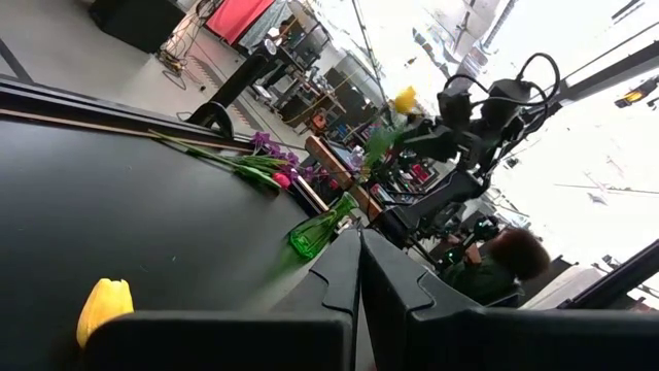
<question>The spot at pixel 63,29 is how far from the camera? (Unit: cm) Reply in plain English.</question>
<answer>The image puts the spot at pixel 63,29 at a depth of 234.4 cm.</answer>
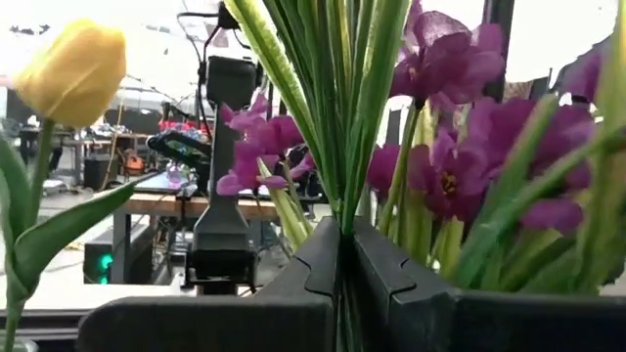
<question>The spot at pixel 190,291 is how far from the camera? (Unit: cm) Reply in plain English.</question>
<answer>The image puts the spot at pixel 190,291 at a depth of 49.6 cm.</answer>
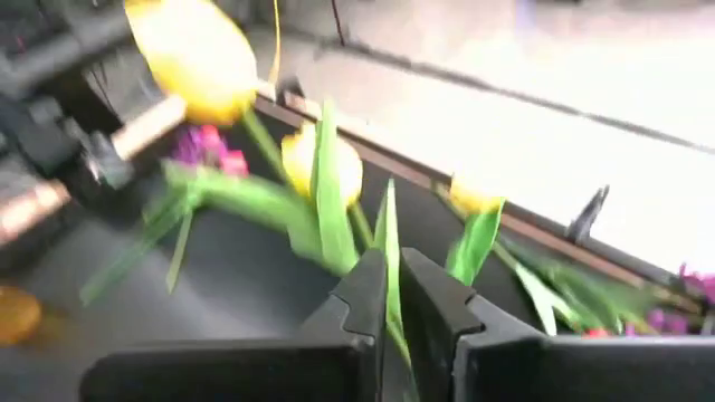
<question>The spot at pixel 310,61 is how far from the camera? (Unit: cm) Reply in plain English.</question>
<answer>The image puts the spot at pixel 310,61 at a depth of 259.1 cm.</answer>
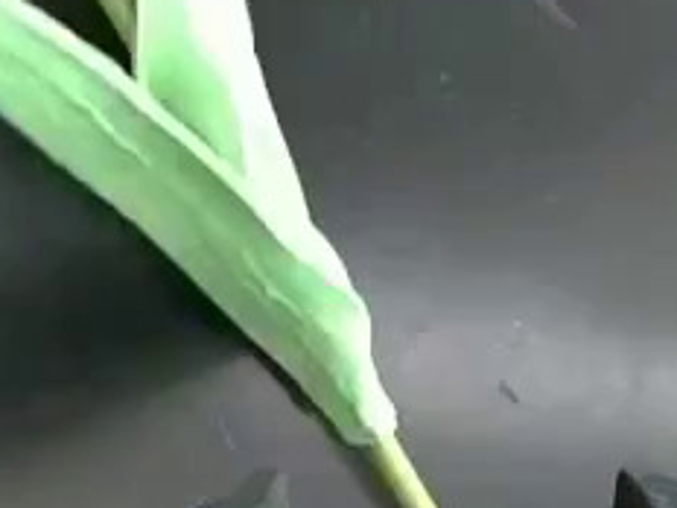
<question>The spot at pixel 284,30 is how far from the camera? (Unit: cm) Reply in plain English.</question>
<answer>The image puts the spot at pixel 284,30 at a depth of 14.7 cm.</answer>
